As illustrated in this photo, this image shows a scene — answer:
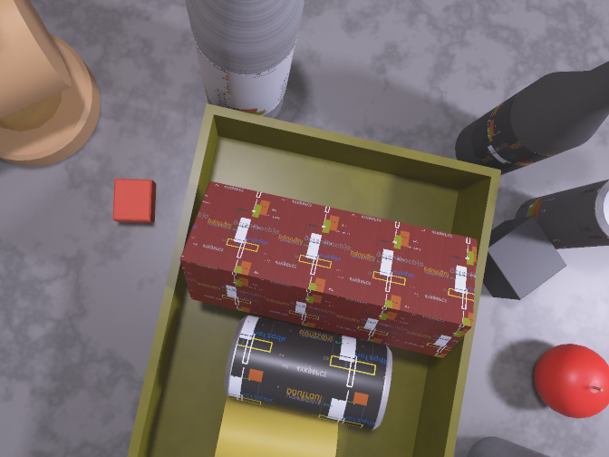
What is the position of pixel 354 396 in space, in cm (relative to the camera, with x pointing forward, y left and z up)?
(39.3, -3.7, -12.3)

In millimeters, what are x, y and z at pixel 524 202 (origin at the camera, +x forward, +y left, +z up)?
(544, -221, 26)

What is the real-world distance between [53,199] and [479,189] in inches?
15.50

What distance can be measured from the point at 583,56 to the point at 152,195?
46.5 cm

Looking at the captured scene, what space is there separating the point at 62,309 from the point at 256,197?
228 millimetres

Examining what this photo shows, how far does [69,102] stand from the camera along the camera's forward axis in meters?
0.474

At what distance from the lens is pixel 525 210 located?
0.526 metres

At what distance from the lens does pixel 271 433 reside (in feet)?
1.402

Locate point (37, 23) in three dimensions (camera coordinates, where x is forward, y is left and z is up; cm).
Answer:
(40.4, 20.3, 15.6)

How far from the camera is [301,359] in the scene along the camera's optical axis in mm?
399

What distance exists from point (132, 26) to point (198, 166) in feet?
0.601

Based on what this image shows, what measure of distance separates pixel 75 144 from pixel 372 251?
292 millimetres

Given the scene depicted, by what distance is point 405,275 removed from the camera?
0.384 meters

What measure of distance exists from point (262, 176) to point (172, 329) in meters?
0.166

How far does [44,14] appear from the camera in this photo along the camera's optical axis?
0.512 m

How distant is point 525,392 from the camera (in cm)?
53.4

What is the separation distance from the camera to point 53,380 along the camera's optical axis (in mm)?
487

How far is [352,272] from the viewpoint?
15.05 inches
